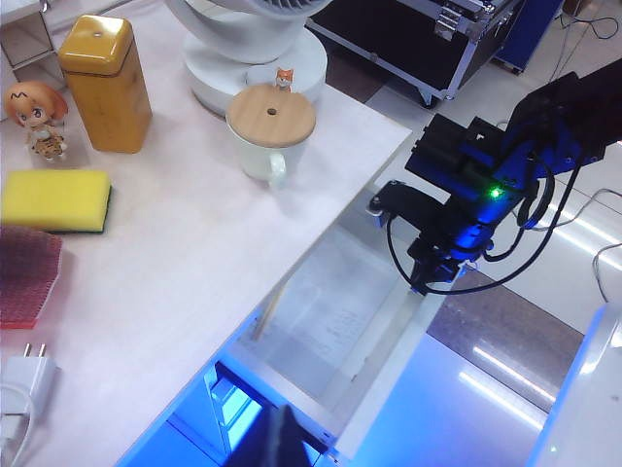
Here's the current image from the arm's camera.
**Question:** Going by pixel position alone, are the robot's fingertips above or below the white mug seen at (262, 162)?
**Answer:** below

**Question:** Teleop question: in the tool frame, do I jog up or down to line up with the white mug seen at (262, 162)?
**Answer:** down

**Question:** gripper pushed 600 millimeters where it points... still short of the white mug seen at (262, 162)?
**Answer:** no

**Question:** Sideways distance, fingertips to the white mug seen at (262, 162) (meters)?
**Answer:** 0.062 meters left

